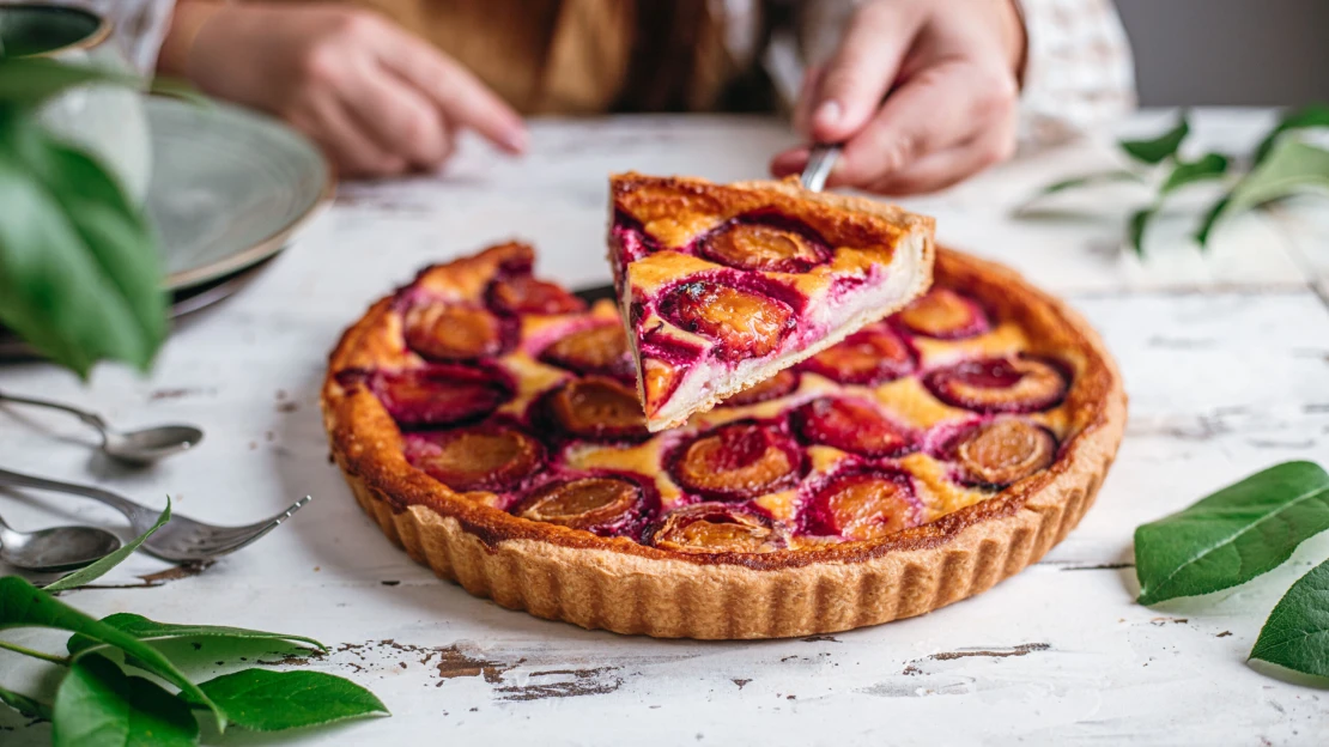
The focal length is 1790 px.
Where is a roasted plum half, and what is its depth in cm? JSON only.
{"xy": [1000, 384], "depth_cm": 58.8}
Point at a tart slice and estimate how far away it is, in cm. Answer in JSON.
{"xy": [750, 279], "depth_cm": 54.8}
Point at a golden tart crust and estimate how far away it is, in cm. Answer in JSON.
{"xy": [734, 577], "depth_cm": 48.9}
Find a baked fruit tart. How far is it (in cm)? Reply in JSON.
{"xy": [740, 477], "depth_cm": 53.8}
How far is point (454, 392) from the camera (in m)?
0.583
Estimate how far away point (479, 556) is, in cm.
50.7
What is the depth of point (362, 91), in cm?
75.0
